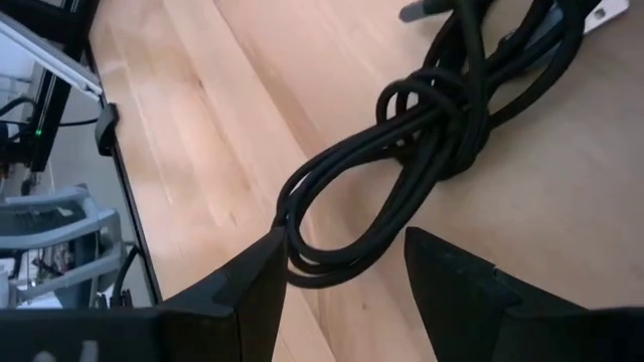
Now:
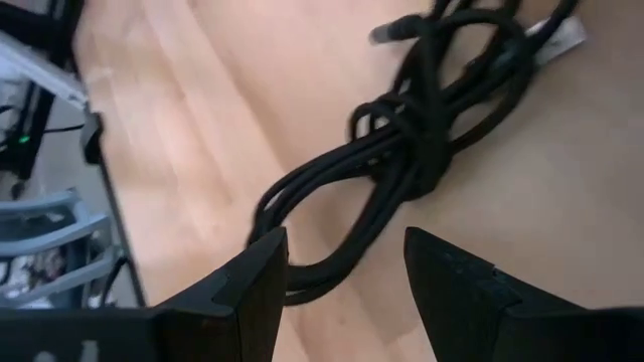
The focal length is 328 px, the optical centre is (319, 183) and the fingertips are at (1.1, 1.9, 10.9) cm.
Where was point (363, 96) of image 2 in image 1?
[391, 77]
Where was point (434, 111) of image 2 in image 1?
[476, 81]
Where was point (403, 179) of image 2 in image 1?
[435, 158]
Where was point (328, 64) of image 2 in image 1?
[354, 47]
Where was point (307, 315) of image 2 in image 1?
[326, 300]
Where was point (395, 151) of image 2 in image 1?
[427, 129]
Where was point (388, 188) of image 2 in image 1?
[420, 168]
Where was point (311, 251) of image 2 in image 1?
[334, 237]
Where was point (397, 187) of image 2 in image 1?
[430, 167]
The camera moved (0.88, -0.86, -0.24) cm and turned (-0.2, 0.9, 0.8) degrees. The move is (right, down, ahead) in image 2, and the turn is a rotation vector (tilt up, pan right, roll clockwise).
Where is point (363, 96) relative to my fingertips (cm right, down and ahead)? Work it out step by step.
In image 1: (391, 77)
Lens distortion: small
Corrected for the turn = (391, 77) rotated by (0.2, -0.9, -0.8) degrees = (384, 75)
Disparity in x = 384 - 363 = 21 px
Pixels from centre = 384 - 319 = 65 px
Depth = (focal length * move right - pixels from centre * move ahead) / disparity = (328 * 0.88 - 65 * (-0.24)) / 21 = (288.64 - (-15.6)) / 21 = 304.24 / 21 = 14.5 cm
Right of the camera = (x - centre x) * depth / focal length = (363 - 319) * 14.5 / 328 = 1.9 cm
Down from the camera = (y - centre y) * depth / focal length = (96 - 183) * 14.5 / 328 = -3.8 cm
Offset = (right, down, depth) - fingertips = (1.9, -3.8, 14.5) - (1.1, 1.9, 10.9) = (0.8, -5.7, 3.6) cm
If I closed now, would that point be between the fingertips? no
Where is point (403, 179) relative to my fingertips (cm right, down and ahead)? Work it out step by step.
In image 1: (435, 158)
Lens distortion: small
Corrected for the turn = (435, 158) rotated by (0.2, -0.9, -0.8) degrees = (429, 155)
Disparity in x = 429 - 403 = 26 px
Pixels from centre = 429 - 319 = 110 px
Depth = (focal length * move right - pixels from centre * move ahead) / disparity = (328 * 0.88 - 110 * (-0.24)) / 26 = (288.64 - (-26.4)) / 26 = 315.04 / 26 = 12.1 cm
Right of the camera = (x - centre x) * depth / focal length = (403 - 319) * 12.1 / 328 = 3.1 cm
Down from the camera = (y - centre y) * depth / focal length = (179 - 183) * 12.1 / 328 = -0.1 cm
Offset = (right, down, depth) - fingertips = (3.1, -0.1, 12.1) - (1.1, 1.9, 10.9) = (2.0, -2.0, 1.2) cm
If I closed now, would that point be between the fingertips? no
